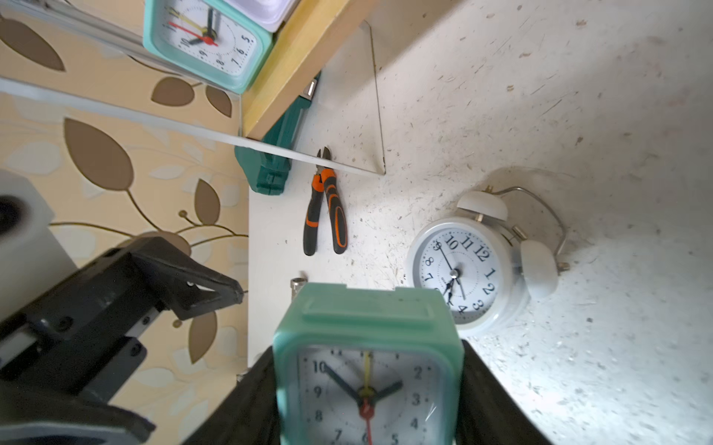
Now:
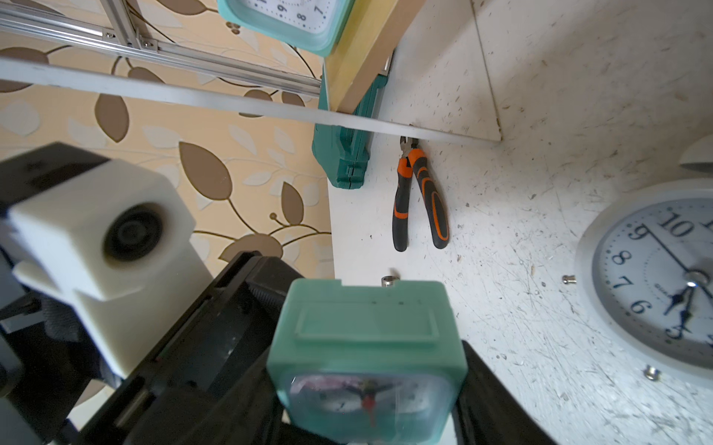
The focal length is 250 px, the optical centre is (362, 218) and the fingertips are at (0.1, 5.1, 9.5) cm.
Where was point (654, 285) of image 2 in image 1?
[441, 278]
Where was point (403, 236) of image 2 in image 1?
[313, 242]
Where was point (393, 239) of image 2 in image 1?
[303, 244]
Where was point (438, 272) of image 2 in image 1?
[336, 274]
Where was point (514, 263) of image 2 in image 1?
[386, 267]
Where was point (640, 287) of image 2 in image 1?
[435, 280]
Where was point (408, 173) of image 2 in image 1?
[320, 188]
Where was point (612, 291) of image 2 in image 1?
[424, 282]
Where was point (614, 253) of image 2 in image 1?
[426, 258]
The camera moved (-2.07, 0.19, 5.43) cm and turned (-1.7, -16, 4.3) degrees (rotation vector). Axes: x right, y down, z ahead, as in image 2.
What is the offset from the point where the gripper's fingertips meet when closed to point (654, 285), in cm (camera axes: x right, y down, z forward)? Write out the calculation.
In image 1: (441, 278)
Lens distortion: small
Corrected for the turn = (441, 278) rotated by (1.7, 16, -4.3) degrees = (532, 269)
Disparity in x = 532 − 654 = -122 px
Pixels from centre = 532 − 362 = 170 px
Depth = (focal length × move right − pixels from centre × move ahead) ÷ disparity = (250 × (-2.07) − 170 × 5.43) ÷ (-122) = (-517.5 − 923.1) ÷ (-122) = -1440.6 ÷ (-122) = 11.8 cm
Right of the camera ≈ 13.8 cm
Down from the camera ≈ 3.0 cm
Offset = (right, down, depth) − fingertips = (13.8, 3.0, 11.8) − (0.1, 5.1, 9.5) = (13.7, -2.1, 2.3) cm
Between the fingers? no
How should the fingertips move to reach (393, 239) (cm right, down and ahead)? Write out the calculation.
In image 1: (303, 244)
Lens distortion: small
Corrected for the turn = (303, 244) rotated by (1.7, 16, -4.3) degrees = (376, 238)
Disparity in x = 376 − 393 = -17 px
Pixels from centre = 376 − 362 = 14 px
Depth = (focal length × move right − pixels from centre × move ahead) ÷ disparity = (250 × (-2.07) − 14 × 5.43) ÷ (-17) = (-517.5 − 76.02) ÷ (-17) = -593.52 ÷ (-17) = 34.9 cm
Right of the camera ≈ 4.4 cm
Down from the camera ≈ 2.7 cm
Offset = (right, down, depth) − fingertips = (4.4, 2.7, 34.9) − (0.1, 5.1, 9.5) = (4.3, -2.4, 25.4) cm
Between the fingers? no
